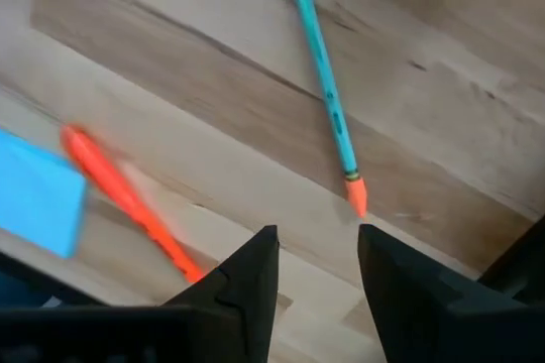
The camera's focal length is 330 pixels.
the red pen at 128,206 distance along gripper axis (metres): 0.101
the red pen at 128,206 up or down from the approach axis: down
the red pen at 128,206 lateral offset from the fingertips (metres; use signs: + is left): +0.118
